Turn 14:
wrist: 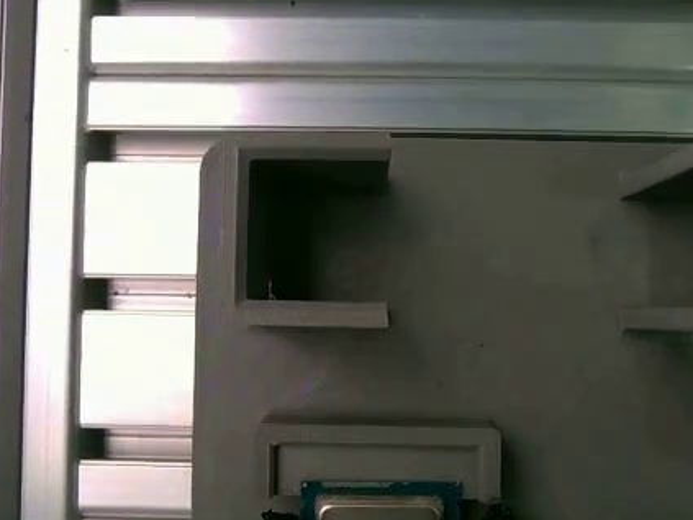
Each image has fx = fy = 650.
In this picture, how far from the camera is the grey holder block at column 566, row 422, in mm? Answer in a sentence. The camera is 162 mm from the grey holder block at column 566, row 422.
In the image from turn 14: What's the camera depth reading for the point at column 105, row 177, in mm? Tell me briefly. Close to 174 mm.
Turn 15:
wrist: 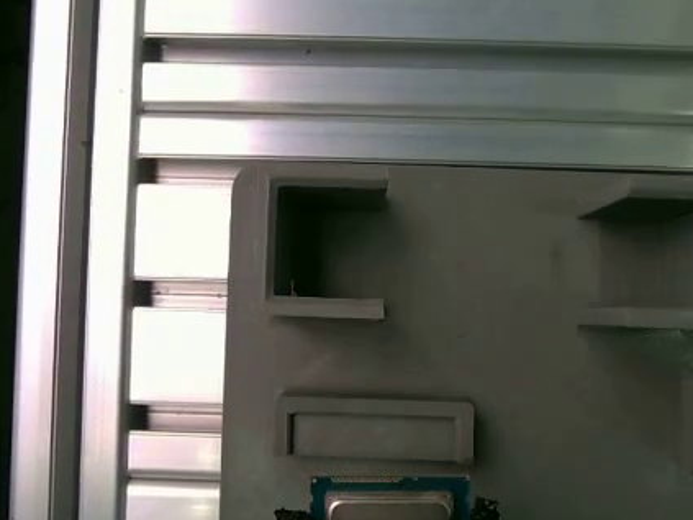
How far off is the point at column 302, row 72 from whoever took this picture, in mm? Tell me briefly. Close to 214 mm.
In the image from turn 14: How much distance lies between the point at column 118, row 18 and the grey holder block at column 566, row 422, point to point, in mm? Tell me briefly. Looks like 160 mm.
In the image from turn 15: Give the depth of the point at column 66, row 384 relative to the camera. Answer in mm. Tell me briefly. 210 mm or so.
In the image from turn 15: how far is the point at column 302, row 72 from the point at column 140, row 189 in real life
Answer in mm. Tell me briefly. Looks like 65 mm.
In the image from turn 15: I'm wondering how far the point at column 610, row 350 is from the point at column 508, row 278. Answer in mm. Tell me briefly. Straight line: 39 mm.
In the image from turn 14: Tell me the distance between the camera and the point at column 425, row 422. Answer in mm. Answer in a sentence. The camera is 161 mm from the point at column 425, row 422.
